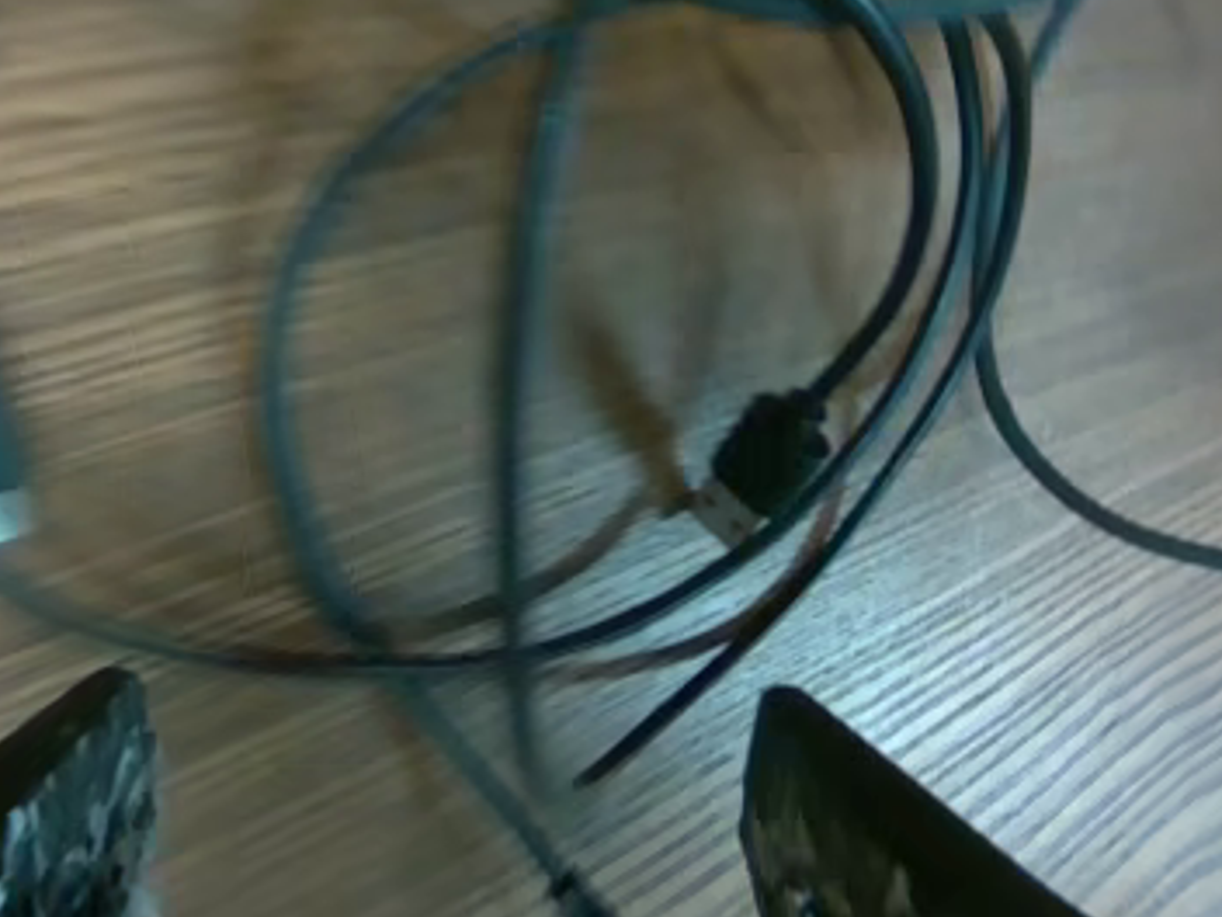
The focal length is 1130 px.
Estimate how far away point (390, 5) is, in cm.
16.4
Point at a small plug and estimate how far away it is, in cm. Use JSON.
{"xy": [775, 449], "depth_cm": 20.6}
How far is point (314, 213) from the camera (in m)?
0.161
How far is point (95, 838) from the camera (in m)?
0.081
